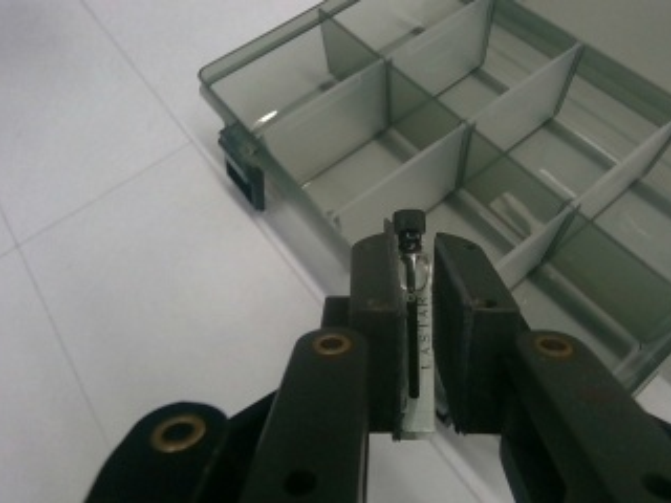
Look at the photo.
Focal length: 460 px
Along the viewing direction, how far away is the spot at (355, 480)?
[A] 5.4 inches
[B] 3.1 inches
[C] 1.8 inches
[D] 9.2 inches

[C]

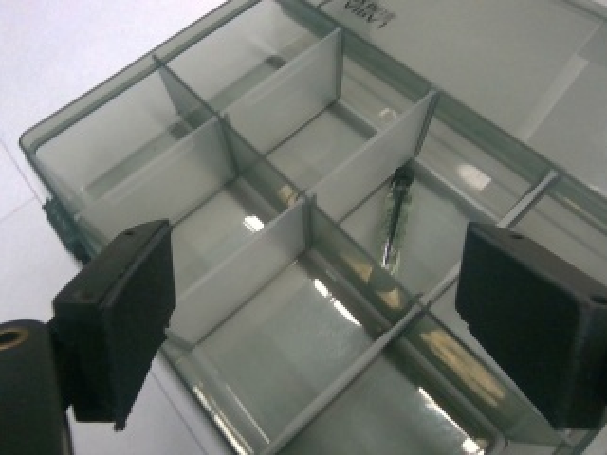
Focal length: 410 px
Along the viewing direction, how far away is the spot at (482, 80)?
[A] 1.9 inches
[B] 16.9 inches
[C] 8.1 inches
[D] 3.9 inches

[C]

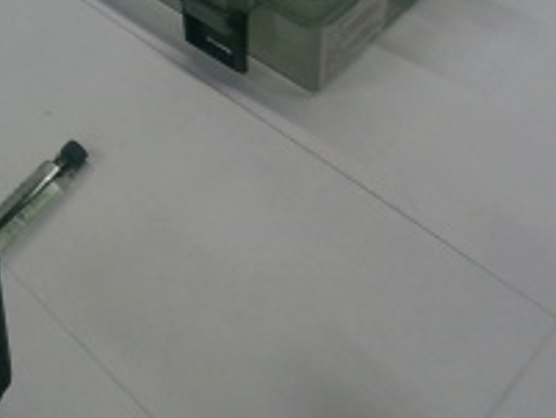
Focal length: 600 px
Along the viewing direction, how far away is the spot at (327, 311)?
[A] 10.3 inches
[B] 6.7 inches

[B]

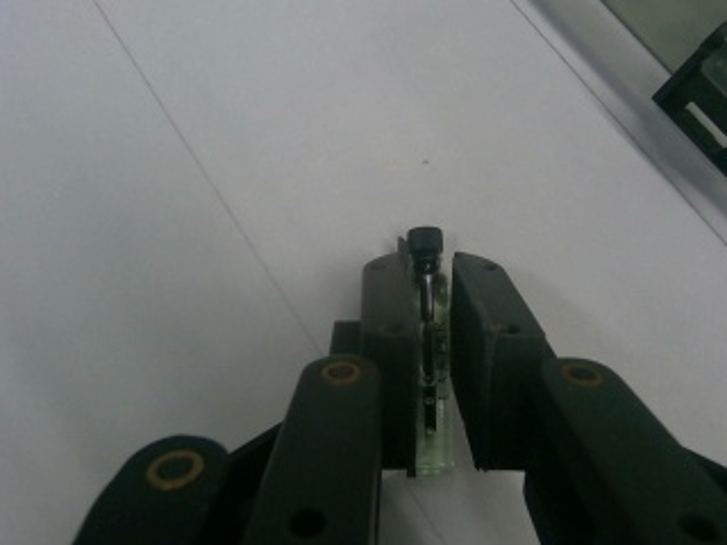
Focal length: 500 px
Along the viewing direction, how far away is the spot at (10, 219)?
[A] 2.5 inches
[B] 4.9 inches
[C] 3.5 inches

[B]

